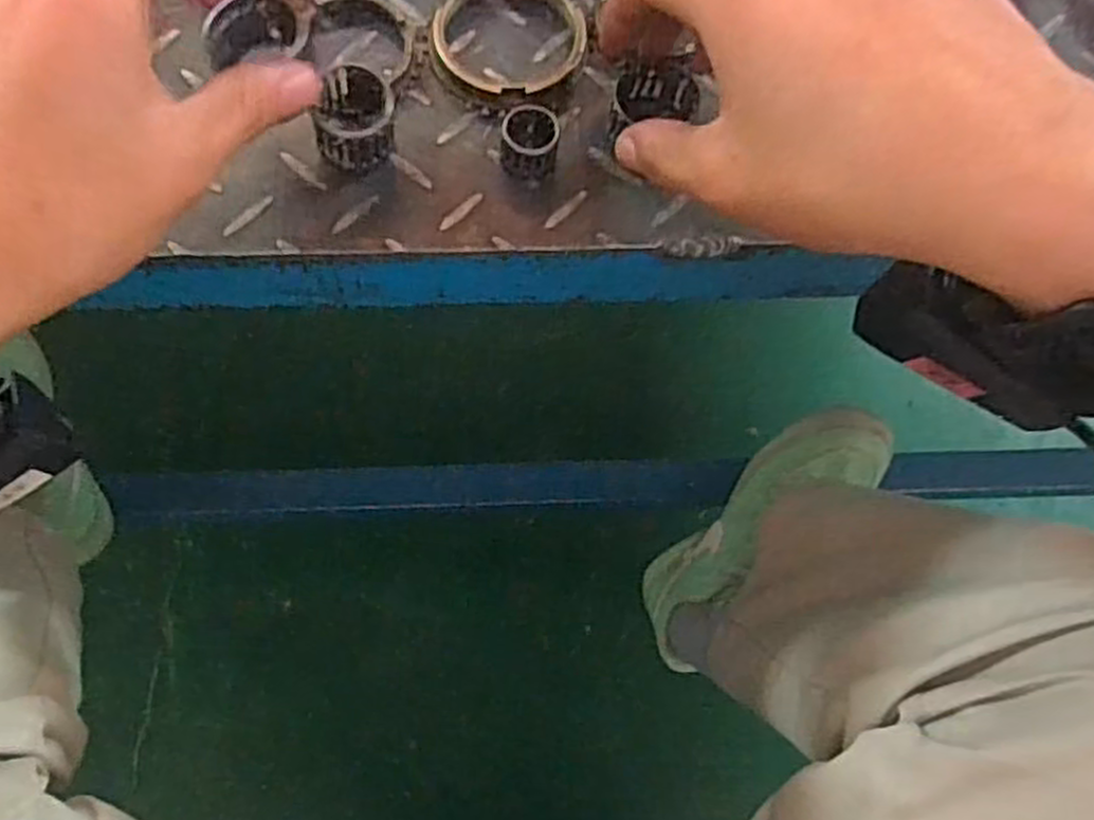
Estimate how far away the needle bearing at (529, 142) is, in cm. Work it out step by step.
Edge pixels: (529, 103), (529, 181)
Real size ≈ 2.9 cm
Size in the image = 181 - 103 = 78 px
Focal length ≈ 790 px
Distance = focal length × real size / size in the image = 790 × 2.9 / 78 = 29.4 cm
